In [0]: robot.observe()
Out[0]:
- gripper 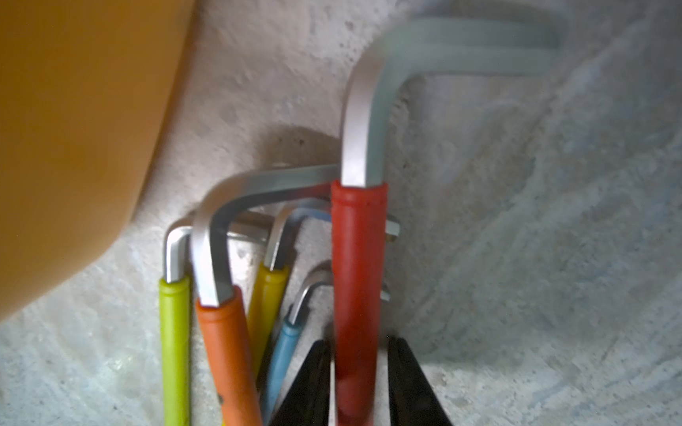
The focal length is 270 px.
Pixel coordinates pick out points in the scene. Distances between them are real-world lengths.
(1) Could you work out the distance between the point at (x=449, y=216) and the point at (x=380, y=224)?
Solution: 2.9 cm
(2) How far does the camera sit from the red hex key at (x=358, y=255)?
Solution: 6.3 cm
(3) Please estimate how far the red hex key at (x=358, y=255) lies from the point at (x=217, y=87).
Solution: 5.6 cm
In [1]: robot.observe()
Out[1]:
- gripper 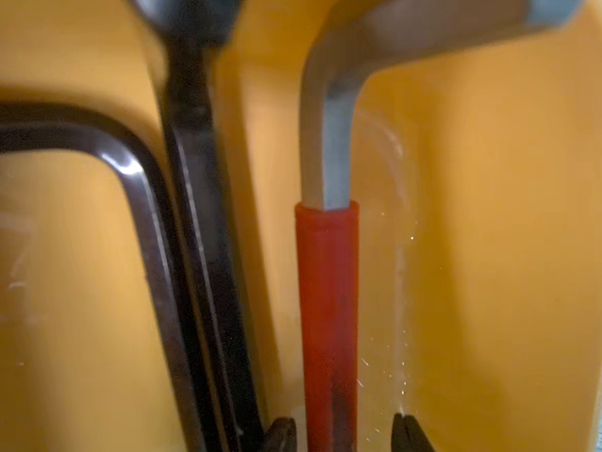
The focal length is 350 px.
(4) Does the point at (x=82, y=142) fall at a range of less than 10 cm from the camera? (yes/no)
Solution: Yes
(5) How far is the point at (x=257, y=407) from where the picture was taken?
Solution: 10.5 cm
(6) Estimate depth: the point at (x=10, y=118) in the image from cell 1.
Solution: 6.8 cm
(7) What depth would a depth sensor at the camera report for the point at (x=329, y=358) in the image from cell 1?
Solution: 8.3 cm
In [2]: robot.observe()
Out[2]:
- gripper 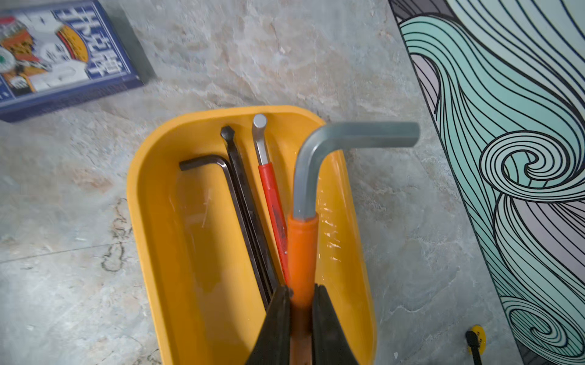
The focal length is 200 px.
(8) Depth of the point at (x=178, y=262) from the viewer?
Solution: 18.2 cm
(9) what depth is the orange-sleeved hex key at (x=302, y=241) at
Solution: 7.3 cm
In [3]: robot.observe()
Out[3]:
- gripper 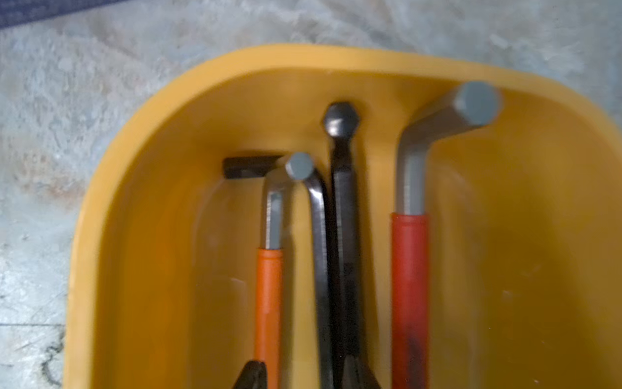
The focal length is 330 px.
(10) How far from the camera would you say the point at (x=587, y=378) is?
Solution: 12.3 cm
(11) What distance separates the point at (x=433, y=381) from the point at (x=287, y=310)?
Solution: 7.4 cm
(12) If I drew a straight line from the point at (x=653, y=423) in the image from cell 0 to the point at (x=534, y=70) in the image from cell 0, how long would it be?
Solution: 13.9 cm
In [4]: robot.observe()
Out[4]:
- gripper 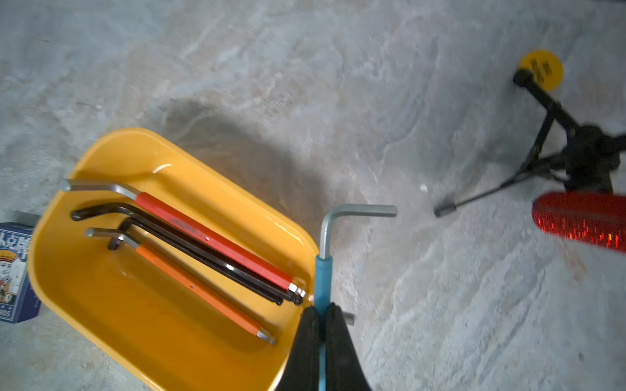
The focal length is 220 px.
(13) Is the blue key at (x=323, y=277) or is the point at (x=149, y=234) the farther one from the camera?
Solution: The point at (x=149, y=234)
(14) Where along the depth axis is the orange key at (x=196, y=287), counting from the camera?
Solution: 23.4 cm
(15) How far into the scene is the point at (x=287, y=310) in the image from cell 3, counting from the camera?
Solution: 13.8 cm
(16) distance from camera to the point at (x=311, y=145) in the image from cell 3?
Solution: 13.7 cm
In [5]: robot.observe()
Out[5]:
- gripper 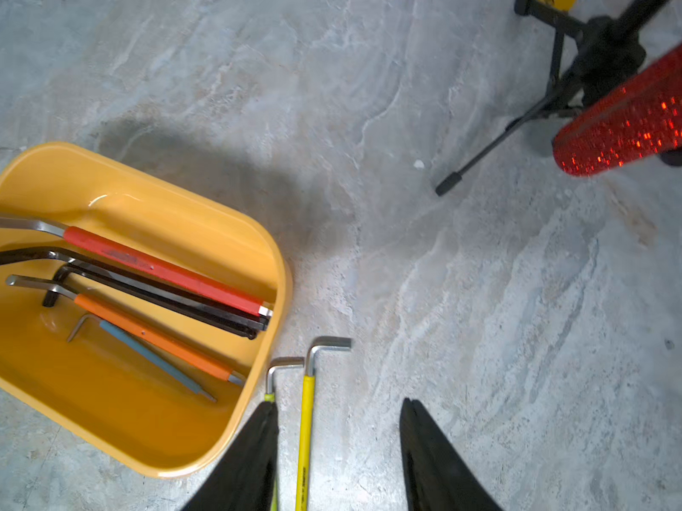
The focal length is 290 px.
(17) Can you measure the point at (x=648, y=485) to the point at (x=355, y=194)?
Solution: 29.8 cm
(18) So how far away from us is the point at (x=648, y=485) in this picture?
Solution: 21.7 cm
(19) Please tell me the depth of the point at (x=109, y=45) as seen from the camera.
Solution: 29.2 cm
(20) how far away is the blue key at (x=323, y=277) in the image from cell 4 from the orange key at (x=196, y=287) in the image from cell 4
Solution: 20.7 cm
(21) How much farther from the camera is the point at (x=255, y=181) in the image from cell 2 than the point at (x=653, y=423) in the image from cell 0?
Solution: 11.6 cm
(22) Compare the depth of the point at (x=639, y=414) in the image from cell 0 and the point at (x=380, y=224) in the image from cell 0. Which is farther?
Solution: The point at (x=639, y=414) in the image from cell 0
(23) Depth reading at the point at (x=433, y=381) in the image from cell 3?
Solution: 15.3 cm
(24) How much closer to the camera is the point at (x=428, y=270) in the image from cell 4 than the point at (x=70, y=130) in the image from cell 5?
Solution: 4.0 cm
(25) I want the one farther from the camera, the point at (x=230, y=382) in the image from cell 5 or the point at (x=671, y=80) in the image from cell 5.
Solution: The point at (x=230, y=382) in the image from cell 5
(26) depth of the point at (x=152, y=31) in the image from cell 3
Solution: 12.5 cm
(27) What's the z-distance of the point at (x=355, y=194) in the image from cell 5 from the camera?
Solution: 25.4 cm
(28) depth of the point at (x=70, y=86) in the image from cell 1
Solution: 7.3 cm
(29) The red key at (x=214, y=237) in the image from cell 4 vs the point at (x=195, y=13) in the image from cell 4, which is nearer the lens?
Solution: The red key at (x=214, y=237) in the image from cell 4
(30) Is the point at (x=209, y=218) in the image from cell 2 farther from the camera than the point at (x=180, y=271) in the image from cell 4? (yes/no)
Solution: No
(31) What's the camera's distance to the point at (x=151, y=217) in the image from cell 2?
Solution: 15.5 cm
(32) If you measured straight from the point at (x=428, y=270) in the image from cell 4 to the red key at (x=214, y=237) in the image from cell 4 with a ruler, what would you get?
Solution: 23.0 cm
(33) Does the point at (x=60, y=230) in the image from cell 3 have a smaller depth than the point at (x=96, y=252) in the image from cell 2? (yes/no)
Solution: Yes
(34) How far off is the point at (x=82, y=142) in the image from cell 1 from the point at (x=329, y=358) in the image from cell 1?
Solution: 6.8 cm
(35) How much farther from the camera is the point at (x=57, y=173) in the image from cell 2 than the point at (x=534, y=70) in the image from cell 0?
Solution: 9.3 cm
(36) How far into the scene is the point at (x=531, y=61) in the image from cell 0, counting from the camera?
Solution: 6.4 cm
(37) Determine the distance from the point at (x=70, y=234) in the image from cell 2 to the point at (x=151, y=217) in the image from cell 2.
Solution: 6.9 cm
